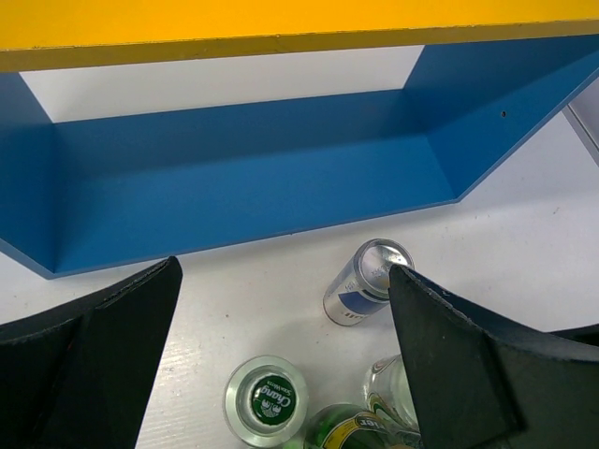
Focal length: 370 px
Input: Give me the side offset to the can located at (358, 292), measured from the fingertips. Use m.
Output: right: 0.056 m
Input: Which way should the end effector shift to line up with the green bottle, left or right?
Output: right
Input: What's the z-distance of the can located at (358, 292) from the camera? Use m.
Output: 0.307 m
